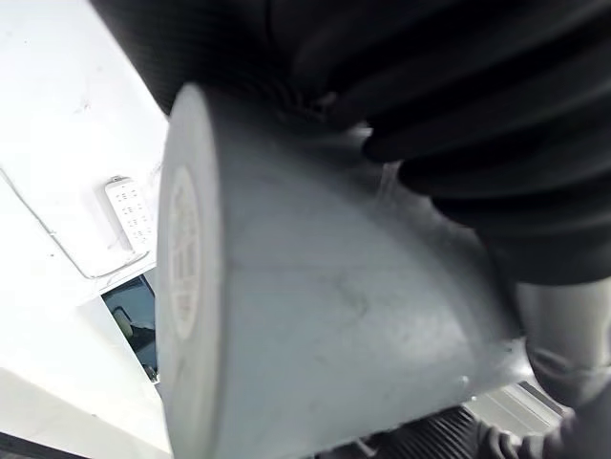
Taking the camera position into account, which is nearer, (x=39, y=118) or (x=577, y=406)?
(x=577, y=406)

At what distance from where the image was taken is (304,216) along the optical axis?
0.059 m

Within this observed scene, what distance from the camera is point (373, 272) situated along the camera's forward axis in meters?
0.063

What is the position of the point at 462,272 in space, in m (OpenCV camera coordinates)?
(0.037, 0.009, 0.072)

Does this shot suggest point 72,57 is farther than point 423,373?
Yes

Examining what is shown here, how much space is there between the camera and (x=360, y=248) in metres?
0.062

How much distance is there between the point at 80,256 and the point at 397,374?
89.1cm

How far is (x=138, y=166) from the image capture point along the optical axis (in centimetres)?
68.8

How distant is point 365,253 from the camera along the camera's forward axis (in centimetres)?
6.3

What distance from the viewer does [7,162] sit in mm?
519

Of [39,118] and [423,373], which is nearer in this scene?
[423,373]

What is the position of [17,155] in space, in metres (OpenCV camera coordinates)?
(-0.544, -0.147, 0.523)

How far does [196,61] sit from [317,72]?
26mm

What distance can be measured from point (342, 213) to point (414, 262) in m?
0.021

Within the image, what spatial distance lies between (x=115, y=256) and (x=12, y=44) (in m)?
0.505

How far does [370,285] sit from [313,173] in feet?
0.088

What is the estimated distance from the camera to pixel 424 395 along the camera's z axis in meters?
0.072

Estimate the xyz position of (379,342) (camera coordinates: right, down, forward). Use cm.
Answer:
(1.4, 2.3, 6.3)

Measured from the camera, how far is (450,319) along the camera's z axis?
2.74 inches

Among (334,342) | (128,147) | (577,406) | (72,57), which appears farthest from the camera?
(128,147)

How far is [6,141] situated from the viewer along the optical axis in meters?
0.500

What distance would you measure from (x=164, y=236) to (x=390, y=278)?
0.067 meters

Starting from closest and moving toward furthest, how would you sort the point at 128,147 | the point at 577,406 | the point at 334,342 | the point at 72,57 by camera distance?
1. the point at 334,342
2. the point at 577,406
3. the point at 72,57
4. the point at 128,147
